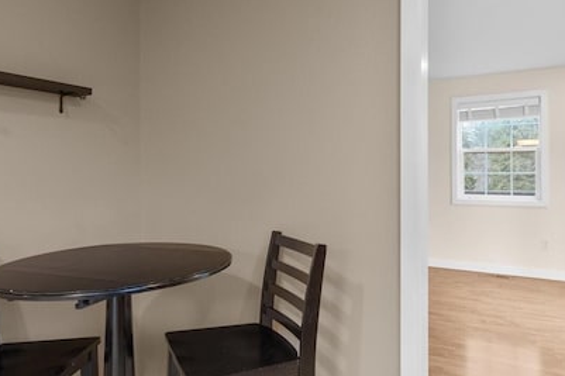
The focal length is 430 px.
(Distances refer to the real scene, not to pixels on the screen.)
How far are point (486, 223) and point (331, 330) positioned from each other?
4.28 m

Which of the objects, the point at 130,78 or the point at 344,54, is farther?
the point at 130,78

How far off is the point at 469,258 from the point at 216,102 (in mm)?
4538

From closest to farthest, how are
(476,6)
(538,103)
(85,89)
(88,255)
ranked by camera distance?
(88,255)
(85,89)
(476,6)
(538,103)

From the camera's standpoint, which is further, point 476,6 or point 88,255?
point 476,6

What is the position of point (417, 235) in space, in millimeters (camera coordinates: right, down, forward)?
(516, 180, 1613)

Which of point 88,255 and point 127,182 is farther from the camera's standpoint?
point 127,182

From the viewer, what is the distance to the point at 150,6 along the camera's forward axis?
7.67 feet

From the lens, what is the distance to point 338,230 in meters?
1.80

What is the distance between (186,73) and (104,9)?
54 centimetres

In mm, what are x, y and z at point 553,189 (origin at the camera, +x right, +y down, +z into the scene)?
(3195, 12, 4910)

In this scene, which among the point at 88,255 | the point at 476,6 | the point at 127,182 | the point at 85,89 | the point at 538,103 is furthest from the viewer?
the point at 538,103

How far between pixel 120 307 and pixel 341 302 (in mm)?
857

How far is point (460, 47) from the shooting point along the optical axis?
13.5ft

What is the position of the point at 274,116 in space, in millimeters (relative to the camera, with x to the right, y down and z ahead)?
(-37, -336, 1959)

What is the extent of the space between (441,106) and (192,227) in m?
4.46

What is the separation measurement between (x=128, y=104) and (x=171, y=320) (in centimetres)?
118

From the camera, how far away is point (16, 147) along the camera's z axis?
1876mm

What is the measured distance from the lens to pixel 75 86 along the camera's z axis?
197 centimetres

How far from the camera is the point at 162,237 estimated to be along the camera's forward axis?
2.34m

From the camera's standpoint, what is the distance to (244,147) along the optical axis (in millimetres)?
2054

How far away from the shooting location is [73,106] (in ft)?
6.85

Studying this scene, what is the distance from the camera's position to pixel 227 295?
2.13 metres
